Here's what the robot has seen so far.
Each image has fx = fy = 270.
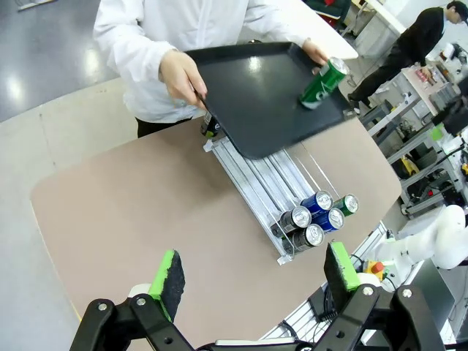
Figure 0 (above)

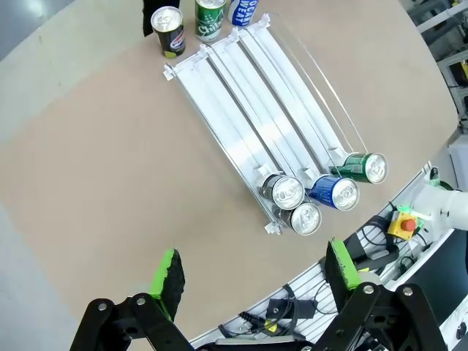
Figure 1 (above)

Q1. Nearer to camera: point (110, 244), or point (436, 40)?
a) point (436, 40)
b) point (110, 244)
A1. b) point (110, 244)

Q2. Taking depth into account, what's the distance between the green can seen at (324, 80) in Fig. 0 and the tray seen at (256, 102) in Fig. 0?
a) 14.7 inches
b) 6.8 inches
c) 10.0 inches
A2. b) 6.8 inches

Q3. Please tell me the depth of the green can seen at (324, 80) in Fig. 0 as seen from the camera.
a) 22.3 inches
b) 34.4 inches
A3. a) 22.3 inches

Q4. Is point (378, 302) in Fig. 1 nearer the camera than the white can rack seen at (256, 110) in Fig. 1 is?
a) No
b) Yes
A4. b) Yes

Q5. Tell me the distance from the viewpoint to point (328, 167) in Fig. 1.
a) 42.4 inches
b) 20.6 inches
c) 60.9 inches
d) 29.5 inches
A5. b) 20.6 inches

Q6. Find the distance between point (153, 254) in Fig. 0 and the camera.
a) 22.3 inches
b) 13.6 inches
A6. a) 22.3 inches

